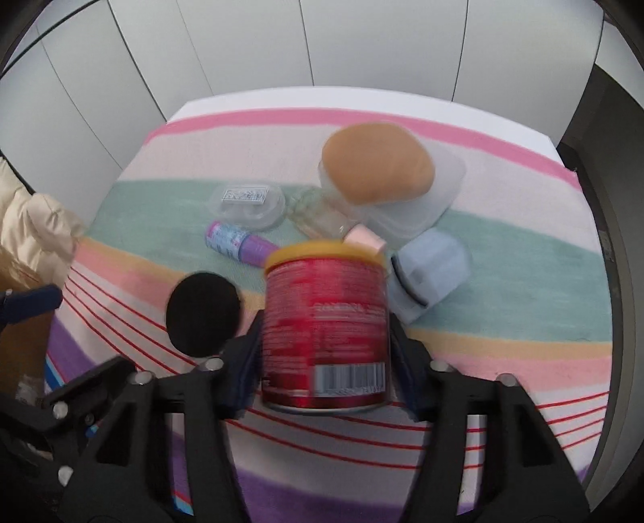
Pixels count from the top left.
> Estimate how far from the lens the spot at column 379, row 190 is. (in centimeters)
~12 centimeters
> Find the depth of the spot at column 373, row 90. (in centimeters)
~24 centimeters
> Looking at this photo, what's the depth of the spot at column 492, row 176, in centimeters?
~17 centimeters
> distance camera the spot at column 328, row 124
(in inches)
~8 inches
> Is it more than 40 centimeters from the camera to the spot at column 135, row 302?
no
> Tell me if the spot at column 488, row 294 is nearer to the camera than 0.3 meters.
yes
